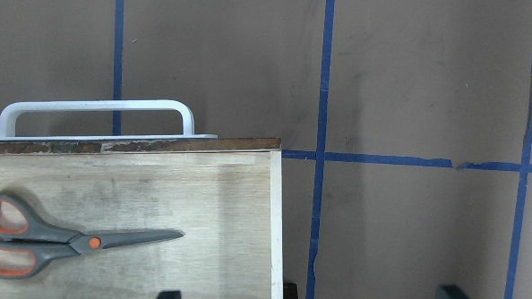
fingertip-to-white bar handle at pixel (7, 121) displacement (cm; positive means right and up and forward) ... (-24.7, +6.0, +20.9)
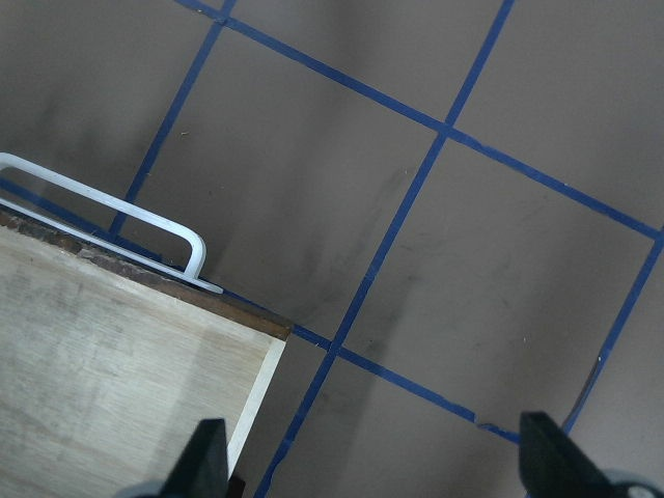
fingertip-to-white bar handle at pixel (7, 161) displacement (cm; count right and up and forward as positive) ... (-23.9, +10.3, +18.2)
